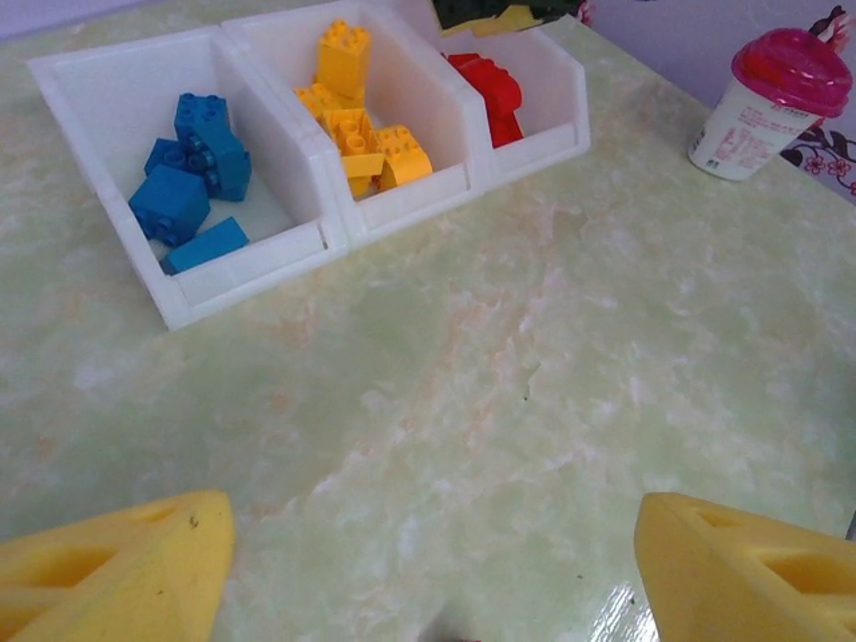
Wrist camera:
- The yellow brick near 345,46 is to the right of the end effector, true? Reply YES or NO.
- NO.
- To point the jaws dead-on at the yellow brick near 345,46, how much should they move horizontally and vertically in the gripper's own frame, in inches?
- Left: 2.7 in / up: 2.4 in.
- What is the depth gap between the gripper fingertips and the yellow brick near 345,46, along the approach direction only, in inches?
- 14.5 in.
